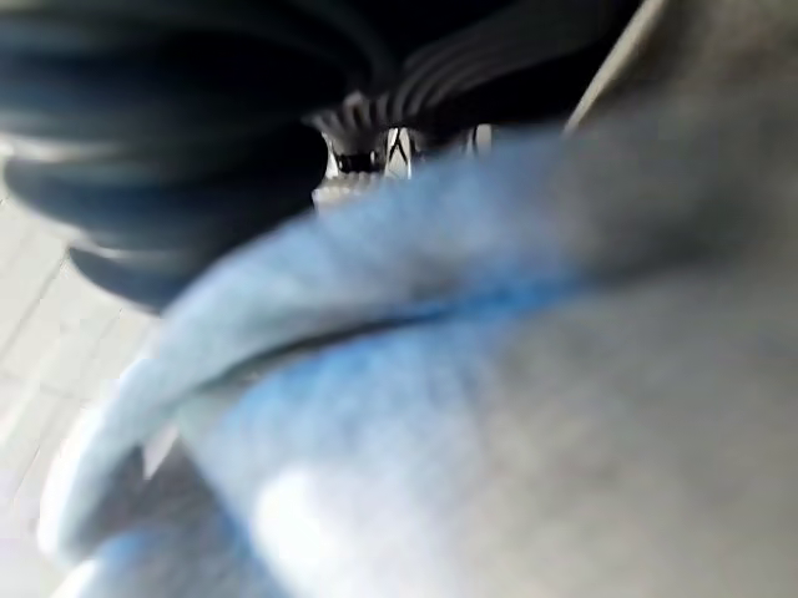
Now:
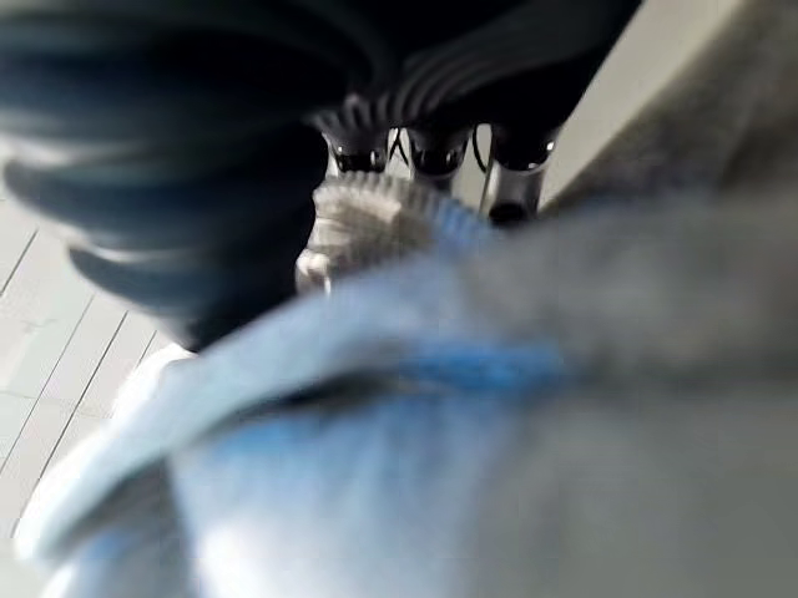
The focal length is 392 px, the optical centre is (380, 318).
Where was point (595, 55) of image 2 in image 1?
on the gripper
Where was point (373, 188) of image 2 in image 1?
moved
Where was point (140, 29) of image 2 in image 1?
on the gripper
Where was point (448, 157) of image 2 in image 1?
on the gripper
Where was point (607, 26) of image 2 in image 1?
on the gripper
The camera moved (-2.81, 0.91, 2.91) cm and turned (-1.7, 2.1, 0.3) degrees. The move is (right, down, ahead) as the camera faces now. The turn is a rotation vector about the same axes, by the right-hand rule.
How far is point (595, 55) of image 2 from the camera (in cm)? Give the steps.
Match in image 1: it moves with the camera, so can't triangulate
Estimated depth ≈ 7.1 cm
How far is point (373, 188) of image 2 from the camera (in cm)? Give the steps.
Match in image 1: it moved, so can't triangulate
Estimated depth ≈ 10.6 cm
